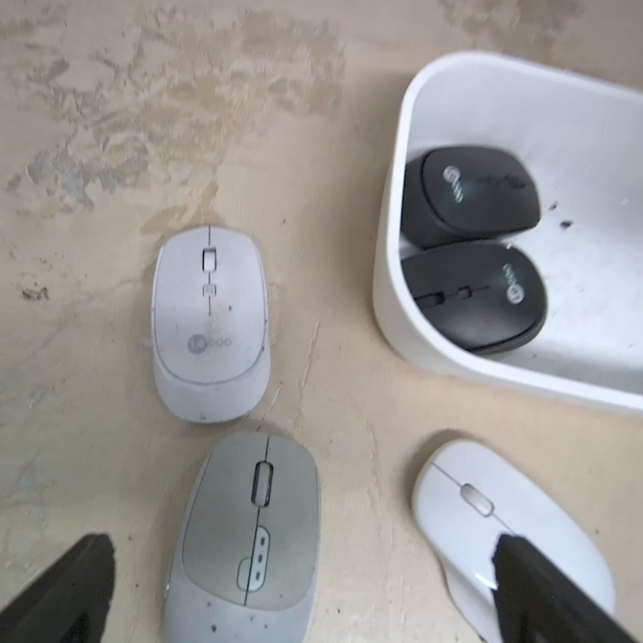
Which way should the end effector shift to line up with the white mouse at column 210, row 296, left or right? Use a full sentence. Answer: To grasp the white mouse at column 210, row 296, the jaws have to slide left.
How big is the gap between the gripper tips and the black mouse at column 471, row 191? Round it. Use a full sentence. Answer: The distance separating the black mouse at column 471, row 191 from the fingertips is 8 inches.
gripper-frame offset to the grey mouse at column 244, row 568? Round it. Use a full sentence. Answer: Go 1 inch to the left, 3 inches down and 2 inches forward.
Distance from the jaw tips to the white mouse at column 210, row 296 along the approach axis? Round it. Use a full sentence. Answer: Only counting the approach direction, the white mouse at column 210, row 296 is forward of the fingertip plane by 5 inches.
